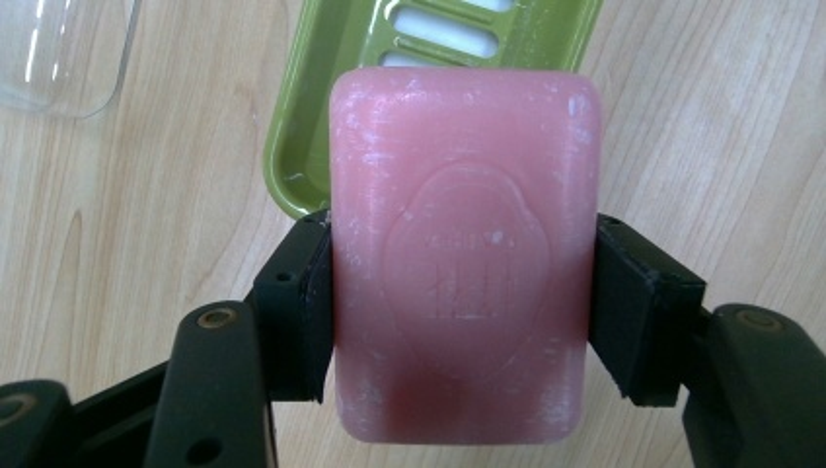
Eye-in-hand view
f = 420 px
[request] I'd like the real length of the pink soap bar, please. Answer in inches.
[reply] 2.8
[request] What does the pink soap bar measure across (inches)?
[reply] 1.9
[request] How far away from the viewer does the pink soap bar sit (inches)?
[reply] 2.9
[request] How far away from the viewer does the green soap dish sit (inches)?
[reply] 6.2
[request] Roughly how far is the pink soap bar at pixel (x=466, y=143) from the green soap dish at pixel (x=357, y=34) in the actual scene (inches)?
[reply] 4.2
